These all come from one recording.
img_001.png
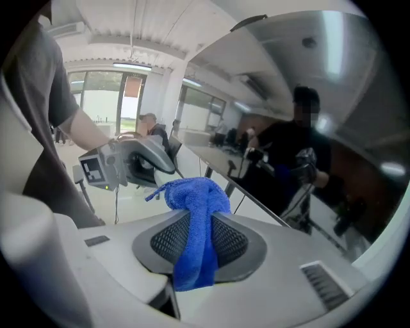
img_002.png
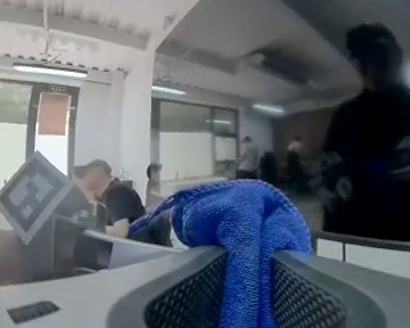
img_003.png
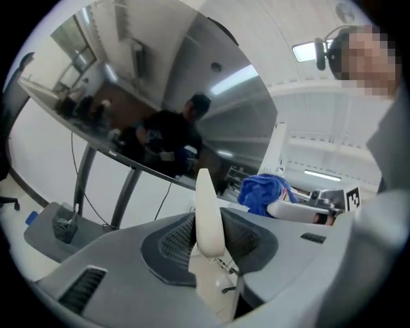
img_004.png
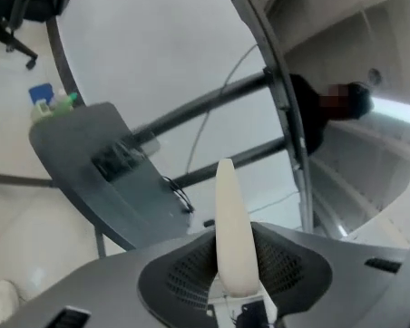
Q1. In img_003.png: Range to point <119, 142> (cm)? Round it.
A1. About 19cm from the camera.

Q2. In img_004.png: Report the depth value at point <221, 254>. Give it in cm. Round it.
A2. Approximately 8cm.

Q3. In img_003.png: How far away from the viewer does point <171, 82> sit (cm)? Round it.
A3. Close to 22cm.

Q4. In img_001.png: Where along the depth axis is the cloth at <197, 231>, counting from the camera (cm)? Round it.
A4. About 9cm.

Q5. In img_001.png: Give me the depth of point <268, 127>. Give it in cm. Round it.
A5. About 23cm.

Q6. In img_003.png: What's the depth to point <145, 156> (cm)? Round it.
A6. I'd say 23cm.

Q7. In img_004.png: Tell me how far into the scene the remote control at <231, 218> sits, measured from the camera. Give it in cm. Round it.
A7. Its depth is about 9cm.

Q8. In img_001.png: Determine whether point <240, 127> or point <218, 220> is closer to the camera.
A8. Point <218, 220> is nearer.

